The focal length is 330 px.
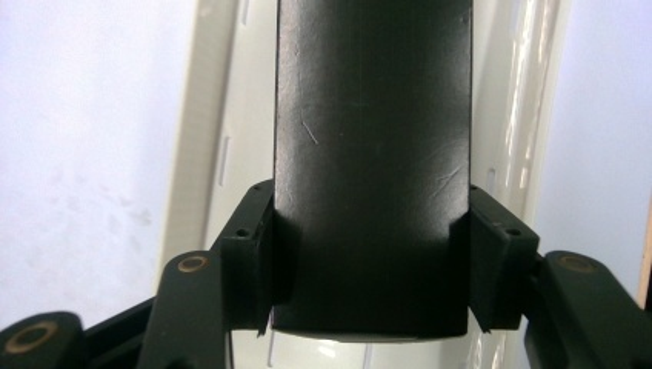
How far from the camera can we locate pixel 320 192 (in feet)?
0.28

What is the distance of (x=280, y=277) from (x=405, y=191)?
0.04m

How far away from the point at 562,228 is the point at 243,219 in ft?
0.63

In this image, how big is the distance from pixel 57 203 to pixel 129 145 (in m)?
0.09

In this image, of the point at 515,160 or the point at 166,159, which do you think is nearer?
the point at 515,160

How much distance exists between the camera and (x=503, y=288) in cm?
7.2

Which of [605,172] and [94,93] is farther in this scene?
[94,93]

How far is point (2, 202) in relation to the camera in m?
0.29

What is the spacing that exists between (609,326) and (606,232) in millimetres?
176

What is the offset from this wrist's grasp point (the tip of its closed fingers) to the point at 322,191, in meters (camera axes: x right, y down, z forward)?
(-0.011, -0.006, -0.029)

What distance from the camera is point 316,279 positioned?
0.08m

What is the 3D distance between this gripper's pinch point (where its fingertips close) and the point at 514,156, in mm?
132

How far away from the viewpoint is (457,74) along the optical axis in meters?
0.08

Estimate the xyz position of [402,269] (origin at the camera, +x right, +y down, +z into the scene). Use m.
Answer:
(0.019, 0.021, 0.082)

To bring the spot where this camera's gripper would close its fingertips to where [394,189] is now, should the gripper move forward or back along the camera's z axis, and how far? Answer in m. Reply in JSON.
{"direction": "back", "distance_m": 0.030}

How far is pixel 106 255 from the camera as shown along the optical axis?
10.48 inches

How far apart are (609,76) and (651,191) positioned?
0.221 ft

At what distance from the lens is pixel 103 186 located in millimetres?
267

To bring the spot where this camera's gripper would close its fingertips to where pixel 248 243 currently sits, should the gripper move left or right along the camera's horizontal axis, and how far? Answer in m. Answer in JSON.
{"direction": "left", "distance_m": 0.026}

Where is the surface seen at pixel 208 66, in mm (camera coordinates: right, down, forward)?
(-79, -79, 223)

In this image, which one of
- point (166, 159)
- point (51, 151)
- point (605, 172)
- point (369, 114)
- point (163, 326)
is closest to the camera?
point (163, 326)

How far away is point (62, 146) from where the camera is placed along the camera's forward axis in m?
0.28

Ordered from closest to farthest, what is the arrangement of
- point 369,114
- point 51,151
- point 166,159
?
point 369,114, point 166,159, point 51,151

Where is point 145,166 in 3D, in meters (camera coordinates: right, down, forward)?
(-0.141, -0.014, 0.258)

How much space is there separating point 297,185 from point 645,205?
8.12 inches

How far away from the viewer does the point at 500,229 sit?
7.2 cm

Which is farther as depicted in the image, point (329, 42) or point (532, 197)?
point (532, 197)
